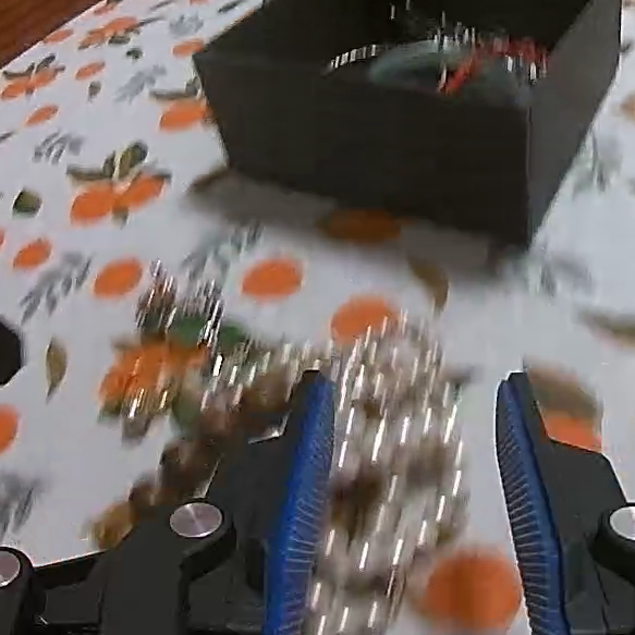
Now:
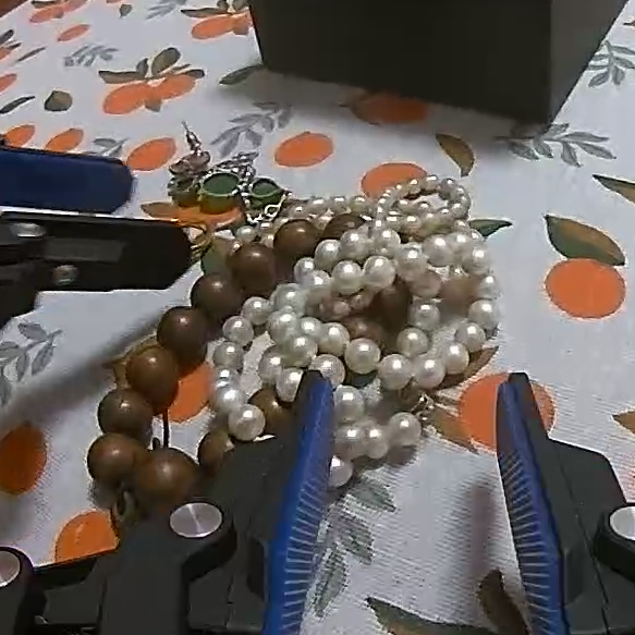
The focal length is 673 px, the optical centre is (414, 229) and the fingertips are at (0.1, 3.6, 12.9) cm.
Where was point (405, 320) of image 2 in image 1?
[374, 498]
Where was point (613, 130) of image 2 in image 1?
[596, 249]
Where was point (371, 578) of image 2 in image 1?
out of view
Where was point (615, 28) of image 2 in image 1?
[602, 115]
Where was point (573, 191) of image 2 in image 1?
[551, 329]
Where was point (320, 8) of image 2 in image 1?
[285, 122]
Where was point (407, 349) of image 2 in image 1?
[377, 527]
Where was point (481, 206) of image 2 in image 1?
[455, 351]
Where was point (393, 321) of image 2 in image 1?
[362, 501]
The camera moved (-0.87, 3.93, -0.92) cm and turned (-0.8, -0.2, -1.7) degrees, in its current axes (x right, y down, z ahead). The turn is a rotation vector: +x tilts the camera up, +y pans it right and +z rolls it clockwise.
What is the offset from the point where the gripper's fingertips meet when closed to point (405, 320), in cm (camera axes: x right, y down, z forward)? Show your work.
Match in image 1: (374, 498)
Lens distortion: too large to triangulate
Estimated depth: about 15.7 cm
Right of the camera = (x - centre x) * depth / focal length = (405 - 414) * 15.7 / 673 = -0.2 cm
Down from the camera = (y - centre y) * depth / focal length = (320 - 229) * 15.7 / 673 = 2.1 cm
From the fingertips = (right, down, depth) - fingertips = (-0.2, 2.1, 15.7) - (0.1, 3.6, 12.9) = (-0.3, -1.5, 2.8) cm
Between the fingers? no
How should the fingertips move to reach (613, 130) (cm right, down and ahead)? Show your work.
Match in image 1: (596, 249)
Lens distortion: small
Without the rotation = (596, 249) rotated by (0.8, 0.2, 1.7) degrees = (598, 245)
Disparity in y = 245 - 130 = 115 px
Pixels from centre = 245 - 229 = 16 px
Depth = (focal length * move down - pixels from centre * move ahead) / disparity = (673 * 3.93 - 16 * (-0.92)) / 115 = (2644.89 - (-14.72)) / 115 = 2659.61 / 115 = 23.1 cm
Right of the camera: about 7.1 cm
Down from the camera: about -3.5 cm
From the fingertips = (right, down, depth) - fingertips = (7.1, -3.5, 23.1) - (0.1, 3.6, 12.9) = (7.0, -7.1, 10.2) cm
Between the fingers? no
